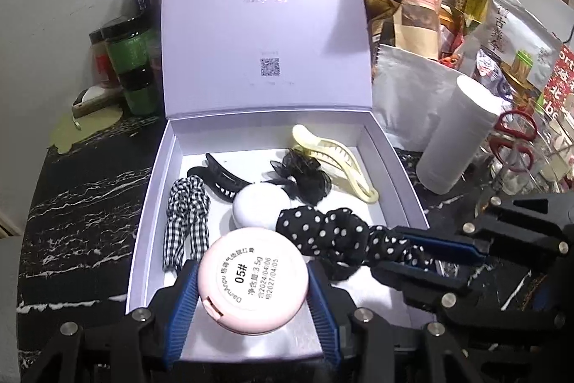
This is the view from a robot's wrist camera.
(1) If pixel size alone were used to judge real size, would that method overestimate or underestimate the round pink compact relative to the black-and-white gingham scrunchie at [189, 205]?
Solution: overestimate
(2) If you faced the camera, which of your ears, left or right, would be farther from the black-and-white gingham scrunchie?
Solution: left
